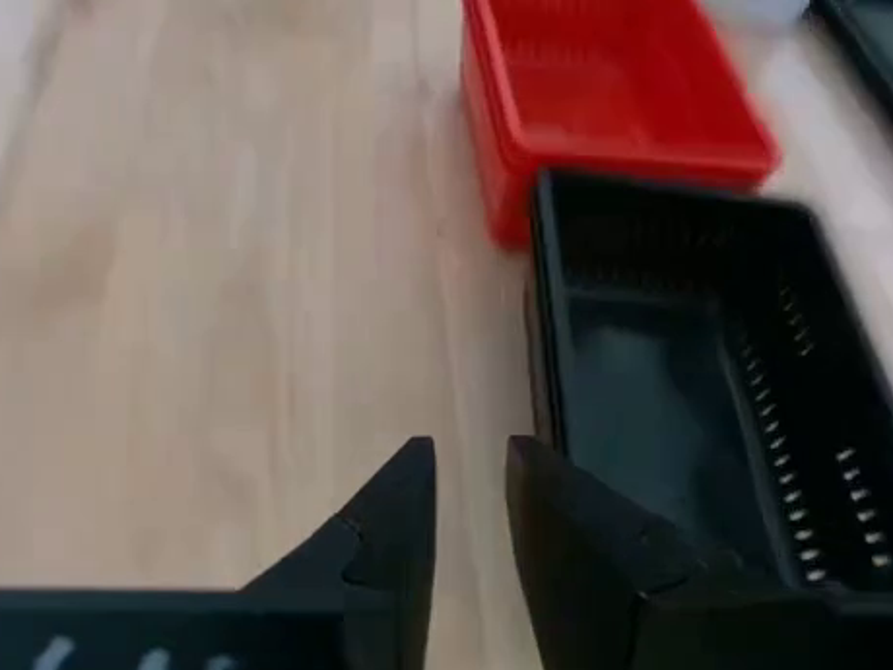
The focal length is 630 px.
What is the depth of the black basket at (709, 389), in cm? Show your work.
True size ≈ 13.2 cm
Edges: (737, 550), (770, 202)
Size in the image = √((770 - 737)² + (550 - 202)²) = 350 px
Depth = focal length · true size / size in the image = 630 · 13.2 / 350 = 23.8 cm
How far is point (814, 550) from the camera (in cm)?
21.2
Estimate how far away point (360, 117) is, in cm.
32.1
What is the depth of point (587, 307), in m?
0.276
